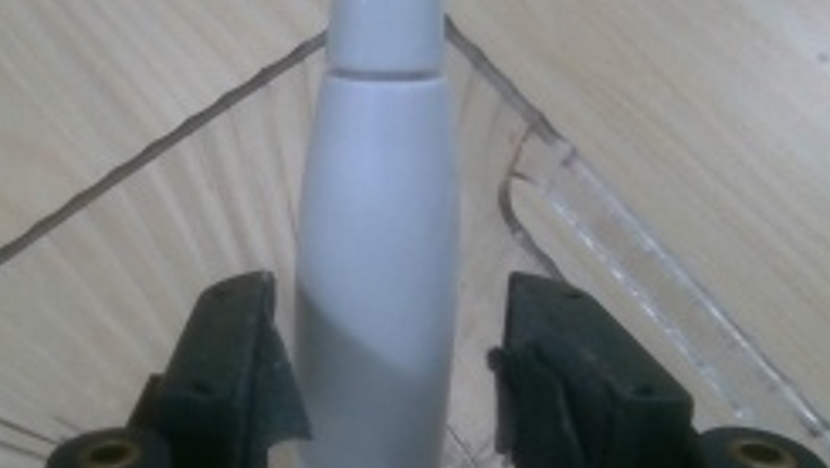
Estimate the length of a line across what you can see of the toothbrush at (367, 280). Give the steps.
Physical size ≈ 1.8 cm
Edge pixels: (299, 280), (455, 282)
Size in the image = √((455 - 299)² + (282 - 280)²) = 156 px
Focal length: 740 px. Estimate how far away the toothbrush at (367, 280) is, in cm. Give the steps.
Distance = focal length × physical size / size in the image = 740 × 1.8 / 156 = 8.5 cm
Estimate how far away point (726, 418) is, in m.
0.194
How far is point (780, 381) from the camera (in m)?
0.196
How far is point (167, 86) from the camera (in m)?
0.236
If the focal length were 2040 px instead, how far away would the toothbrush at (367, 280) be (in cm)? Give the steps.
Distance = focal length × physical size / size in the image = 2040 × 1.8 / 156 = 23.5 cm
